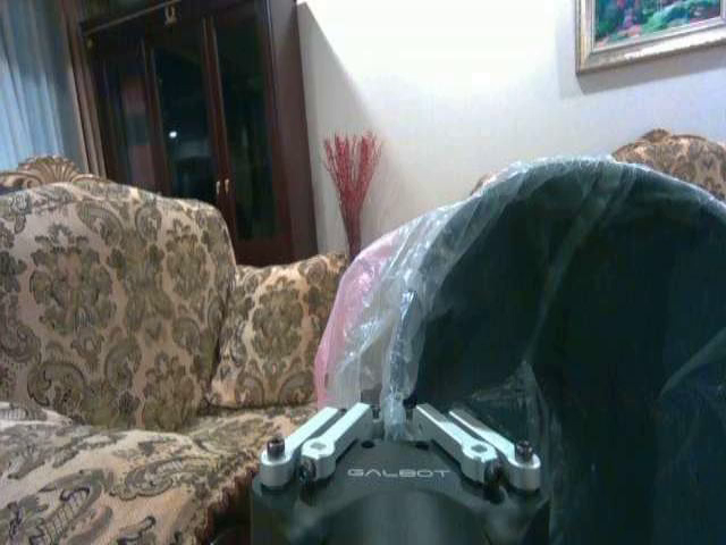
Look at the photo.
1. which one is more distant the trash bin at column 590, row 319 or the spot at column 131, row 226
spot at column 131, row 226
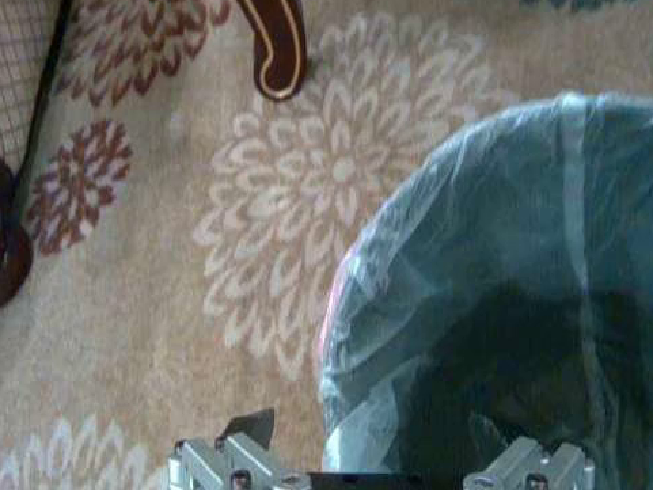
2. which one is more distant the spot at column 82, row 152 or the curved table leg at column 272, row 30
spot at column 82, row 152
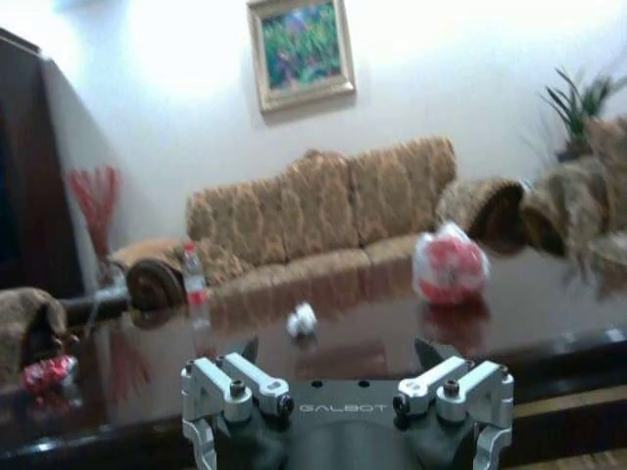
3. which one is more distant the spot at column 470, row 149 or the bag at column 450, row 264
spot at column 470, row 149
